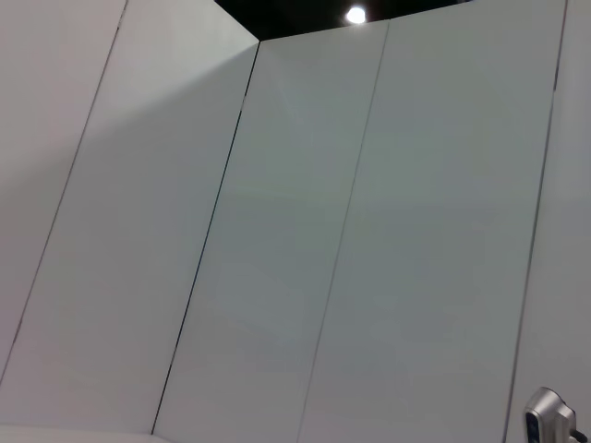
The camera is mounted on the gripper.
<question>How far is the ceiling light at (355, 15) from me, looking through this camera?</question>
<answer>Approximately 12.2 feet</answer>
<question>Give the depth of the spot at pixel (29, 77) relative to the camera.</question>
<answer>Approximately 3.6 feet</answer>
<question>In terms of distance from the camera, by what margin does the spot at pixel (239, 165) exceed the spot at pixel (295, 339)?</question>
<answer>Approximately 0.8 feet</answer>
